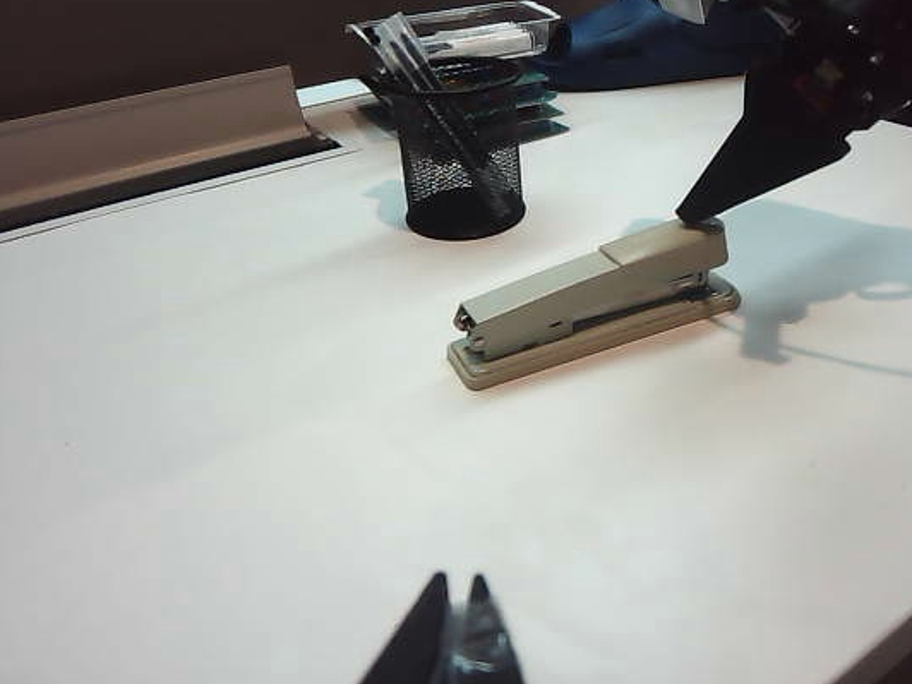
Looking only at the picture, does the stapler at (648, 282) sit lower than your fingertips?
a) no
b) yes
a) no
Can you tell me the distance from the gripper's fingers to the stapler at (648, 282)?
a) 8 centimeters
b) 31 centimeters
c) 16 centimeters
b) 31 centimeters
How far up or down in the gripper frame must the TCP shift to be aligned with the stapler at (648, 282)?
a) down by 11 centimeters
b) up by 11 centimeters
a) down by 11 centimeters
